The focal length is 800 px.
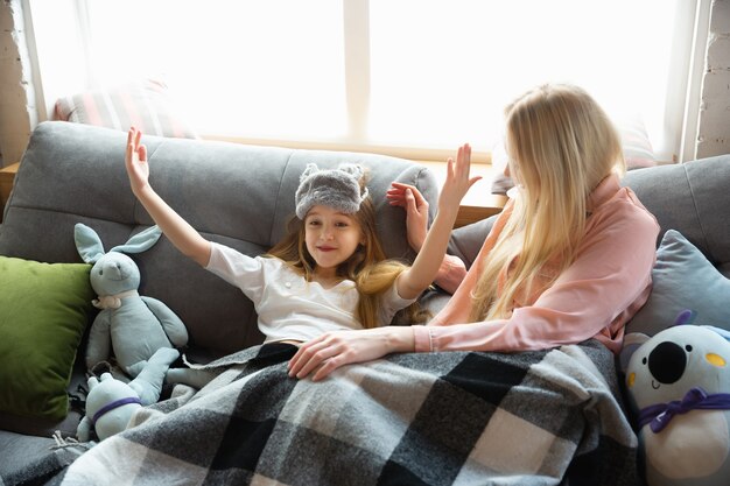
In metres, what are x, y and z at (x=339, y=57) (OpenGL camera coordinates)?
(-0.08, 0.62, -2.67)

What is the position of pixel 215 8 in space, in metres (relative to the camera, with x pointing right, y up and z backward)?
(-0.51, 0.80, -2.73)

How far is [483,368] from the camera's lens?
59.1 inches

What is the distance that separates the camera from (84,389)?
196 centimetres

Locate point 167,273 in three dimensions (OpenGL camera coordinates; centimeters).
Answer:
(-53, -8, -213)

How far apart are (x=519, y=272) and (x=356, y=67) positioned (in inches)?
45.9

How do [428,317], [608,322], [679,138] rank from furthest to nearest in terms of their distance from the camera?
[679,138], [428,317], [608,322]

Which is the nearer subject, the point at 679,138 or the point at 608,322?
the point at 608,322

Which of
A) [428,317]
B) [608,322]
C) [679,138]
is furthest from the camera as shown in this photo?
[679,138]

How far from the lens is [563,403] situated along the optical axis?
4.65 feet

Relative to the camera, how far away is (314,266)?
6.71 ft

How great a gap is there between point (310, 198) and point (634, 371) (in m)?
0.84

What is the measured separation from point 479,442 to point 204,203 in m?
1.06

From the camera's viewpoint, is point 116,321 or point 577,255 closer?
point 577,255

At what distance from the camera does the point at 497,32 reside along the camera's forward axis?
8.16 ft

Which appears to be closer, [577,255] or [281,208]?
[577,255]

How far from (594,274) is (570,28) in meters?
1.13

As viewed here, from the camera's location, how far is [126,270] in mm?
2043

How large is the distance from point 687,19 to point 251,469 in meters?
1.78

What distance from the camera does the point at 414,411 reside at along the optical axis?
4.80ft

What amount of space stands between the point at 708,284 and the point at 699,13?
0.94 meters

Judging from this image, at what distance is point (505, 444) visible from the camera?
4.65ft

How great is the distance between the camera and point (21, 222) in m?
2.24
